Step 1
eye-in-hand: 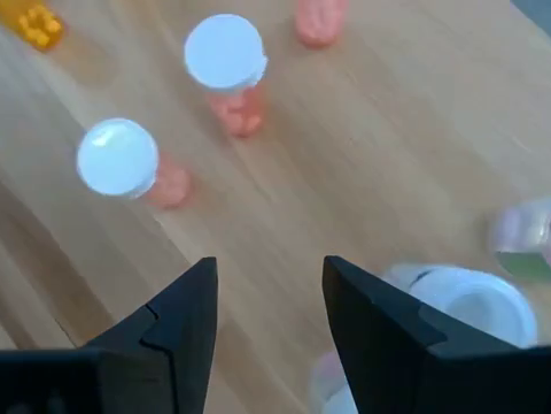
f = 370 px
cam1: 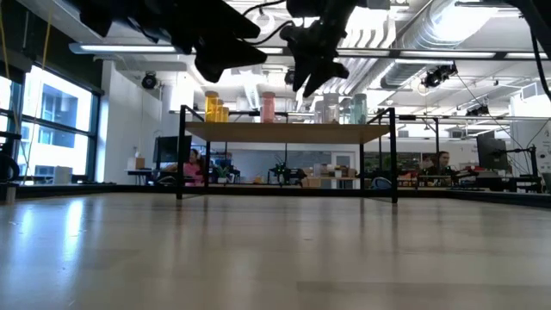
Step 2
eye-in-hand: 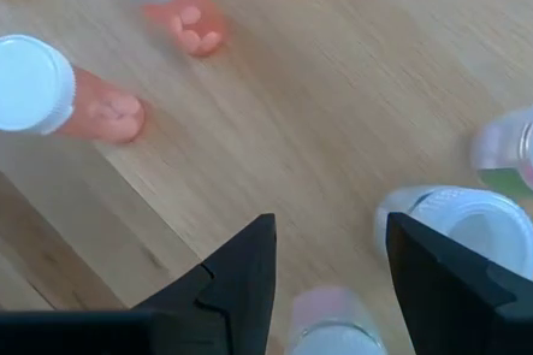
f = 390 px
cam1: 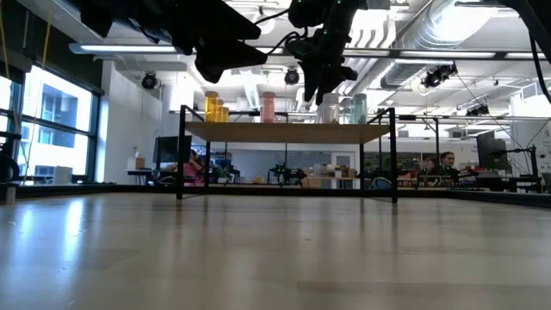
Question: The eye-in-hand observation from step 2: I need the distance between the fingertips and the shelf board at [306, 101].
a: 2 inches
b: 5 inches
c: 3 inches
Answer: c

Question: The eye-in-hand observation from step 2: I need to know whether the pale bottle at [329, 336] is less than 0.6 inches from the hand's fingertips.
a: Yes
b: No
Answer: b

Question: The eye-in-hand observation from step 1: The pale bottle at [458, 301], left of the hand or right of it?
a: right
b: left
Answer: a

